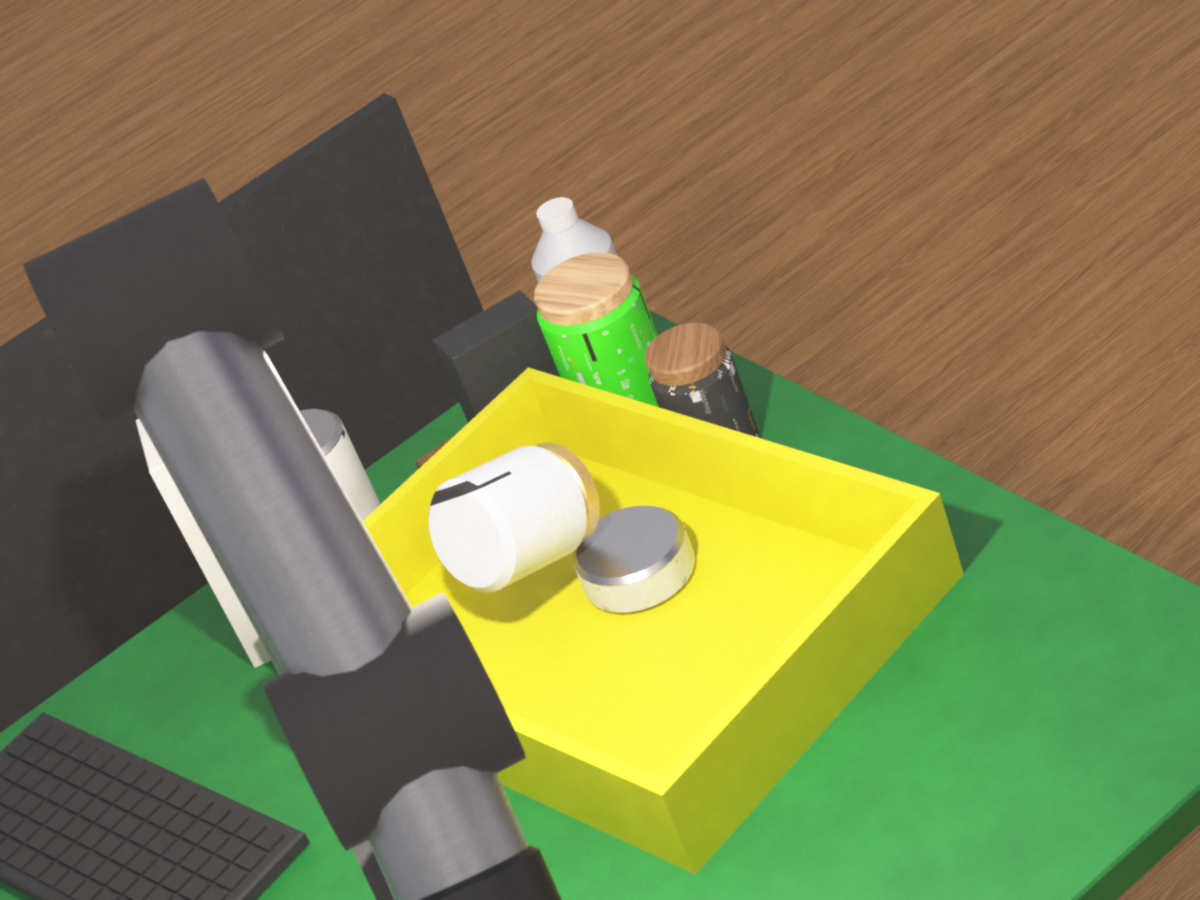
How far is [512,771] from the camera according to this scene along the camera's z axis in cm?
173.0

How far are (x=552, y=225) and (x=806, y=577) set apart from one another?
15.28 inches

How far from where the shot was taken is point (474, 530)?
1.795m

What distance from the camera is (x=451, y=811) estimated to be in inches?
40.95

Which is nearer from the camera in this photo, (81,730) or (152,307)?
(152,307)

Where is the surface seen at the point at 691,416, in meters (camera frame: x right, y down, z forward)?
(0.068, -0.025, 1.910)

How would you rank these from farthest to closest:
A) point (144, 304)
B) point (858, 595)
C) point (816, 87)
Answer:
point (816, 87) > point (858, 595) > point (144, 304)

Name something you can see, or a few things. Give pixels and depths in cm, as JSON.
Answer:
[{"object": "jar", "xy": [597, 324], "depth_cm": 195.1}]

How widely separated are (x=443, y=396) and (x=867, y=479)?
80.7cm

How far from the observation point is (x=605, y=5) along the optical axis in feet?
14.211

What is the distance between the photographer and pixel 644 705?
1.771m

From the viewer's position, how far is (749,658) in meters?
1.775

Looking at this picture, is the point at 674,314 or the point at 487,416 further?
the point at 674,314

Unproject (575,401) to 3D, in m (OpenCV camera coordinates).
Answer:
(-0.019, -0.037, 1.961)

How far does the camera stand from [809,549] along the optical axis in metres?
1.844

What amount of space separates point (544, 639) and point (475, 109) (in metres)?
2.440

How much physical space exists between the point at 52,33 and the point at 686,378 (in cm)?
332.9

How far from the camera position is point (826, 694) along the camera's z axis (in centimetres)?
169.5
